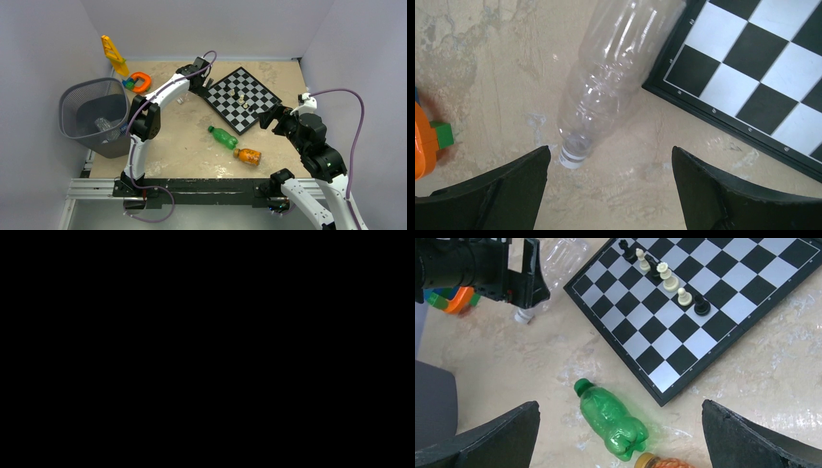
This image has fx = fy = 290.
### What's the camera depth reading for the green bottle seen at (611, 421)?
(1) 8 inches (2) 60 inches (3) 16 inches (4) 31 inches
3

### What's the camera depth reading for the spot at (443, 262)?
(1) 7 inches (2) 13 inches
2

### What's the camera depth reading for the spot at (706, 251)?
(1) 18 inches (2) 36 inches
1

### What's the camera depth reading for the spot at (763, 318)?
(1) 16 inches (2) 31 inches
1

### What's the camera depth reading for the spot at (612, 443)?
(1) 25 inches (2) 41 inches (3) 15 inches
3

